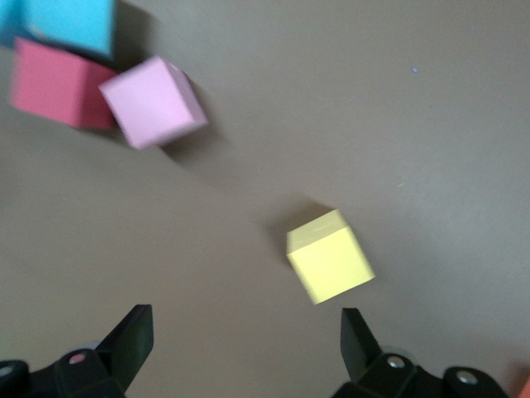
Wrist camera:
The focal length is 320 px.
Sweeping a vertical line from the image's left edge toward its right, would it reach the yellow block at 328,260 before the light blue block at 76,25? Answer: no
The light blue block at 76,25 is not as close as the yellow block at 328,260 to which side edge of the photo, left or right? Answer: right
